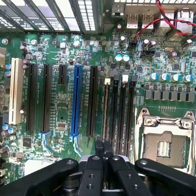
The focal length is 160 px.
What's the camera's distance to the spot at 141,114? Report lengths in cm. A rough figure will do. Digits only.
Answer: 21
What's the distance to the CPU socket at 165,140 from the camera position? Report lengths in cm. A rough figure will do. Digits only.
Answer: 21
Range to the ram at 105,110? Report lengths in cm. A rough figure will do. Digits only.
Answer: 21
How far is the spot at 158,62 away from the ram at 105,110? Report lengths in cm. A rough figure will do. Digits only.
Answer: 9
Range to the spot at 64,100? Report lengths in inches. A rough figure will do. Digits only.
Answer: 8
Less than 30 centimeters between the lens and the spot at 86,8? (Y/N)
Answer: Y.
